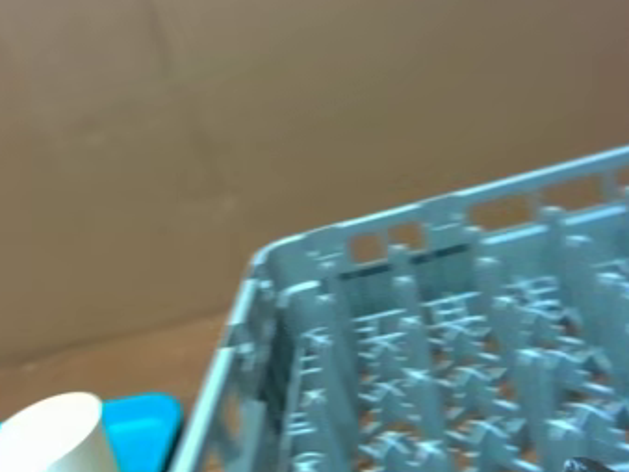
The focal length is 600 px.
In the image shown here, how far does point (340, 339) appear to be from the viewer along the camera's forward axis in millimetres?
416

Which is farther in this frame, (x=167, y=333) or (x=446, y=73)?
(x=167, y=333)

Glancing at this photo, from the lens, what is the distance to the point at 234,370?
0.352m

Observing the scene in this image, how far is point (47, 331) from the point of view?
0.688 m

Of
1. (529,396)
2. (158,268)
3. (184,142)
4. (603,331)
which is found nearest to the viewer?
(529,396)

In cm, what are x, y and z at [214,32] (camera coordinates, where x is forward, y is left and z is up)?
(55.5, 9.3, 18.6)

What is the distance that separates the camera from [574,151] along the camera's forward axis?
576 millimetres

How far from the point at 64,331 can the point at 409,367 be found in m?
0.447

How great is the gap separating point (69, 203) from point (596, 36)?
524 millimetres

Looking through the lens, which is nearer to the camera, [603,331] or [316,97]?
[603,331]

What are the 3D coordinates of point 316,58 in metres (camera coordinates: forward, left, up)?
(0.559, 0.000, 0.161)

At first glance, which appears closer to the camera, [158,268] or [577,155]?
[577,155]

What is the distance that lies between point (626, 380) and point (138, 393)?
39.8cm

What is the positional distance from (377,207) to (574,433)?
32.6cm

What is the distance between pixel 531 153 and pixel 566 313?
192 millimetres

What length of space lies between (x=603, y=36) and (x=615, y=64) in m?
0.026

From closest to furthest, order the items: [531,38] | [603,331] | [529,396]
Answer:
[529,396]
[603,331]
[531,38]

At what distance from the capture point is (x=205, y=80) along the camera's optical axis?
0.571 metres

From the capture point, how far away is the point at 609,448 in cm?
31.9

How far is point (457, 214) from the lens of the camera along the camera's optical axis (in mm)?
479

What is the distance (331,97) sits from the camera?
22.48 inches

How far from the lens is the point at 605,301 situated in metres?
0.373

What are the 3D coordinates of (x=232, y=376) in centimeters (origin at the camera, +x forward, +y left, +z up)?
(34.7, 4.8, -8.2)
